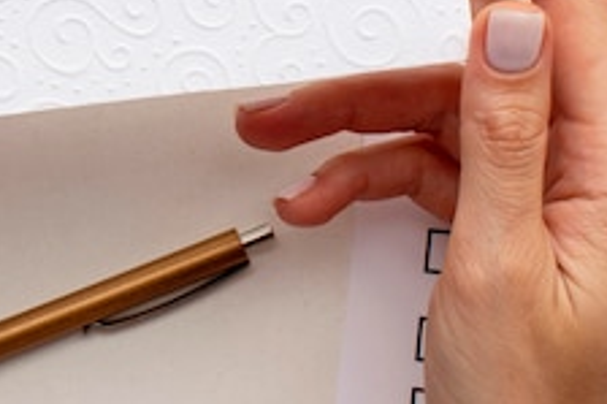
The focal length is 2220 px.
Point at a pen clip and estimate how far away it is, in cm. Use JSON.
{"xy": [166, 299], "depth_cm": 57.4}
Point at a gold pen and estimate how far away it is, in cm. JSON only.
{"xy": [33, 329], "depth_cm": 56.6}
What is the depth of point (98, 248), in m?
0.576
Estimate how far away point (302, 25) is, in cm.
49.2
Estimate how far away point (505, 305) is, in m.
0.498
